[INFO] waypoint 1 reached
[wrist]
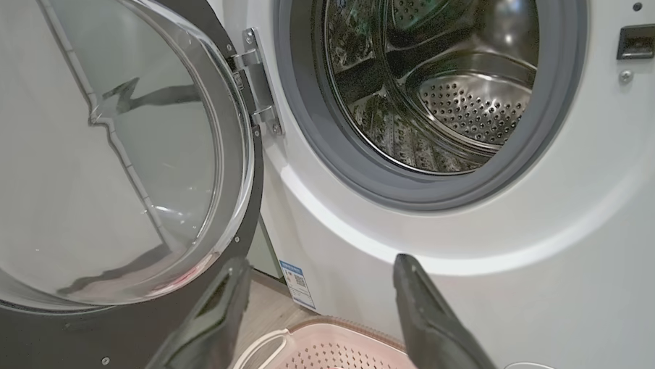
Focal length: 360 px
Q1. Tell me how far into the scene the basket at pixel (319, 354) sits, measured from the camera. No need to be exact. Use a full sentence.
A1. The camera sees the basket at pixel (319, 354) at a depth of 53 cm.

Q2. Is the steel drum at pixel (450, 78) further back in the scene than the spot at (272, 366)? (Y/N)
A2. Y

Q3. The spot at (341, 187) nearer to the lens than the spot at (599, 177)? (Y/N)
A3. N

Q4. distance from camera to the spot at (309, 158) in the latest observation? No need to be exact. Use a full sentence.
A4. The spot at (309, 158) in the latest observation is at a depth of 53 cm.

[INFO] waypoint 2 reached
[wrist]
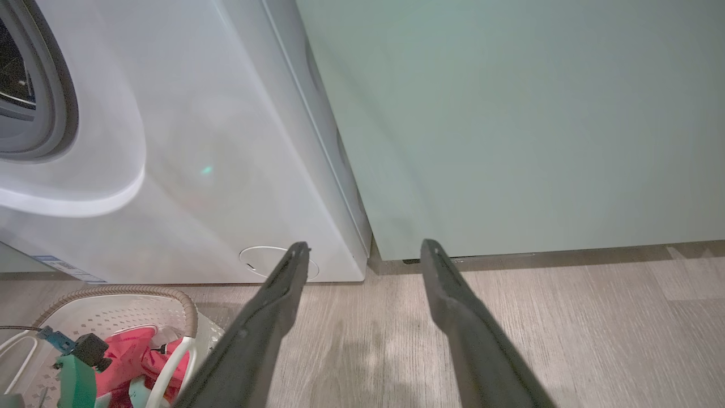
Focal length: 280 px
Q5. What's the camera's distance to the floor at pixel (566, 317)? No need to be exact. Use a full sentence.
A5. The floor at pixel (566, 317) lies at roughly 35 cm from the camera.

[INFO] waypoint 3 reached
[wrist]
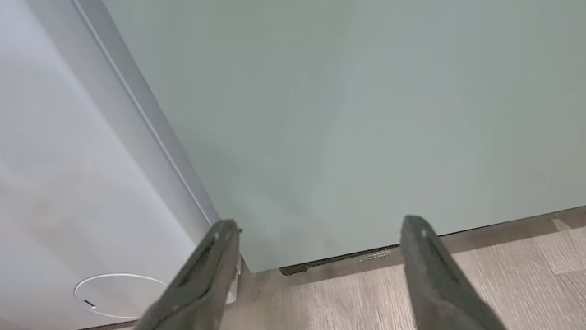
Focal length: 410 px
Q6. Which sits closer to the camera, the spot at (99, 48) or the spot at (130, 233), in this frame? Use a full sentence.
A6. Of the spot at (99, 48) and the spot at (130, 233), the camera is closer to the spot at (99, 48).

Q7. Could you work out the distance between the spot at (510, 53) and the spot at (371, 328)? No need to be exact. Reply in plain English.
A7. Straight-line distance, the spot at (510, 53) to the spot at (371, 328): 35 cm.

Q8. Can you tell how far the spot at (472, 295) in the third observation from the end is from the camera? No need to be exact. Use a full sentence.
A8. In camera coordinates, the spot at (472, 295) in the third observation from the end has a depth of 42 cm.

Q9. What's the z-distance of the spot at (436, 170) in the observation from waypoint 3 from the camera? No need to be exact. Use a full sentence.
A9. The distance from the camera to the spot at (436, 170) in the observation from waypoint 3 comes out to 37 cm.

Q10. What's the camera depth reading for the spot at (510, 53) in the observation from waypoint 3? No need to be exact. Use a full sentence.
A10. The photo places the spot at (510, 53) in the observation from waypoint 3 at a depth of 28 cm.

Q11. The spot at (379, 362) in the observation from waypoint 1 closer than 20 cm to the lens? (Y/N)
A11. N

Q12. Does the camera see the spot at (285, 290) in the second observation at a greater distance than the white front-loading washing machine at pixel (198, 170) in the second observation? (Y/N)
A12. N

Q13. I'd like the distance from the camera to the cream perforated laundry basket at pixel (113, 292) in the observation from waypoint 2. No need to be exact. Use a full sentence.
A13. Along the camera's viewing axis, the cream perforated laundry basket at pixel (113, 292) in the observation from waypoint 2 is 36 cm out.

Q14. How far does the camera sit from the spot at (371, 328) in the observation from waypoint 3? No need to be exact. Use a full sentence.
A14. Seen from the camera, the spot at (371, 328) in the observation from waypoint 3 lies at a depth of 48 cm.

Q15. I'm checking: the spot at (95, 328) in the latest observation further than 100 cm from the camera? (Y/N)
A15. N

